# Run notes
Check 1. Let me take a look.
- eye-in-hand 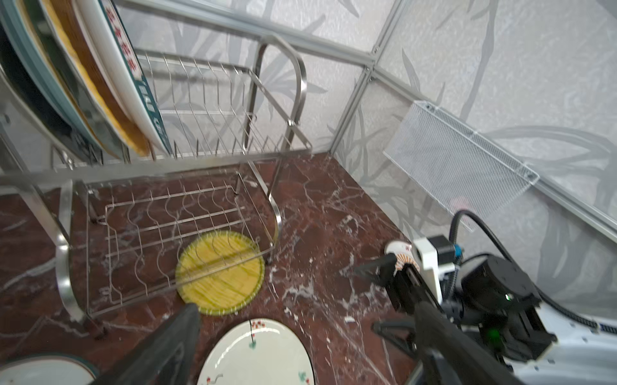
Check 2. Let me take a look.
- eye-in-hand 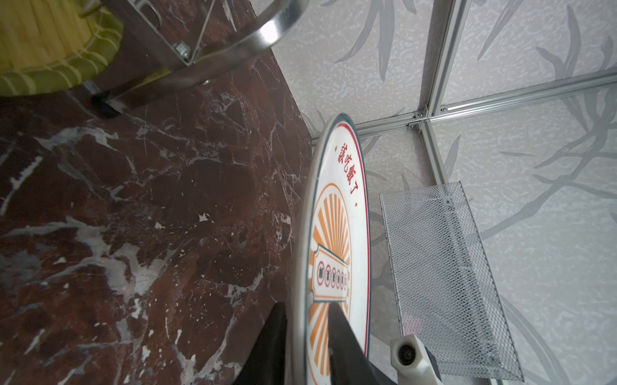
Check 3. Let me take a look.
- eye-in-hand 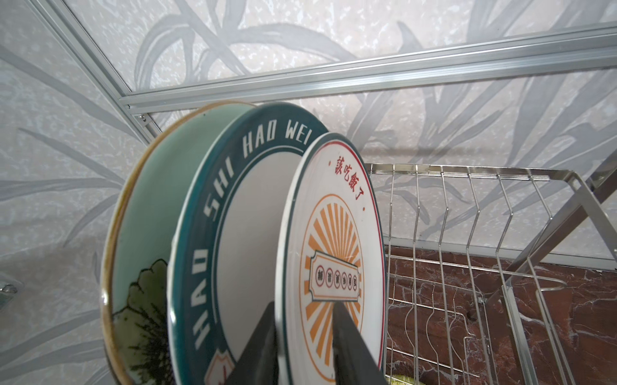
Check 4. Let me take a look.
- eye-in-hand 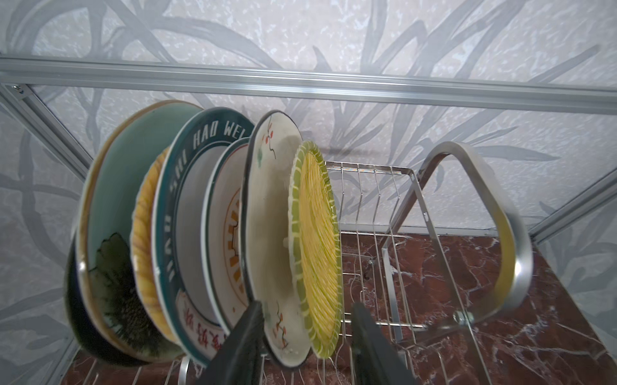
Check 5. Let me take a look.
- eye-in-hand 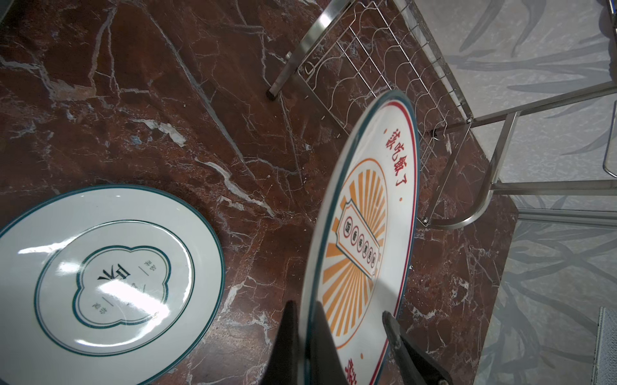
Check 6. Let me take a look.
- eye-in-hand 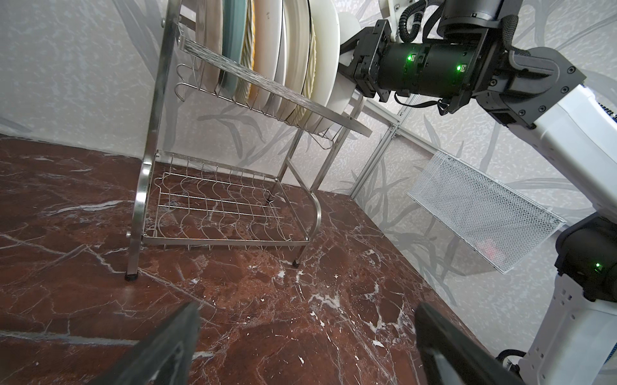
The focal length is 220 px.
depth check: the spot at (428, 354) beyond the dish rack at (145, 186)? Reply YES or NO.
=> NO
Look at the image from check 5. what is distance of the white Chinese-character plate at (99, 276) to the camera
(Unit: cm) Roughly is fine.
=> 22
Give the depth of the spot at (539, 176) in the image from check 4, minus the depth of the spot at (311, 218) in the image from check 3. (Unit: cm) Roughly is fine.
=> 40
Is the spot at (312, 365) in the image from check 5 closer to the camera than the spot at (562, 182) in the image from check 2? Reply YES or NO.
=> YES
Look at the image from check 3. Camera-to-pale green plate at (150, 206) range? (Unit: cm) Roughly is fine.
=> 10
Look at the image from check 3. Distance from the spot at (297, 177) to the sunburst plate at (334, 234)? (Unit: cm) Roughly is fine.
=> 6
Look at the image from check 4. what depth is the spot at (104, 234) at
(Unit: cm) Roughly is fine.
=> 12
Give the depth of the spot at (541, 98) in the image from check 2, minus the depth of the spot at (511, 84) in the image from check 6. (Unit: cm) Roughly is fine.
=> 38
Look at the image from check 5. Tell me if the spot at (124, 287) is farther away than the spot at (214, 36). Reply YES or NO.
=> NO
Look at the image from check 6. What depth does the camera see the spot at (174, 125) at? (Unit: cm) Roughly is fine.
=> 59
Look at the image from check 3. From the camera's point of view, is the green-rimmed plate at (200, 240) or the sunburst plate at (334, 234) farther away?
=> sunburst plate
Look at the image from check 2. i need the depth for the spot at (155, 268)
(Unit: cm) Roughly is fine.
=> 17
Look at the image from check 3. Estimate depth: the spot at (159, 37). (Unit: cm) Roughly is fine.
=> 35
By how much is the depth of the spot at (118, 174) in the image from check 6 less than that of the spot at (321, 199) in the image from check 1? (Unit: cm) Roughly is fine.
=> 29
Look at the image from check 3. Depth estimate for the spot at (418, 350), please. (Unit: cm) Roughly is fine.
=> 39
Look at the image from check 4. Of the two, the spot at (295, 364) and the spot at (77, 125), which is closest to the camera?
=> spot at (295, 364)
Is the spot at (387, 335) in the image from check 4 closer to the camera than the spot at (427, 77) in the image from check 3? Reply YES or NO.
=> NO
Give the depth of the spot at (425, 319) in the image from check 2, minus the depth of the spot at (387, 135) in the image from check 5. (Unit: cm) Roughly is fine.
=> 34
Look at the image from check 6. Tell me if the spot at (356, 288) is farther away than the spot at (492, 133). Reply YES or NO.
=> NO
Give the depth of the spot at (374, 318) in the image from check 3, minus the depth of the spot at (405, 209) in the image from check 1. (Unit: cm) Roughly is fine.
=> -65
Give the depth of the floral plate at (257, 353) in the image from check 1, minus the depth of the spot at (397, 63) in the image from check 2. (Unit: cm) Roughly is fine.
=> -15
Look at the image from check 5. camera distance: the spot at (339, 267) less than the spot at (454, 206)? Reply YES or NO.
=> YES
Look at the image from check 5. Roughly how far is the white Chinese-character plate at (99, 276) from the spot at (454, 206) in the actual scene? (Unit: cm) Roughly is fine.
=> 68
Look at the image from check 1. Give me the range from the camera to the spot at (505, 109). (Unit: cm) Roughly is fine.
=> 58
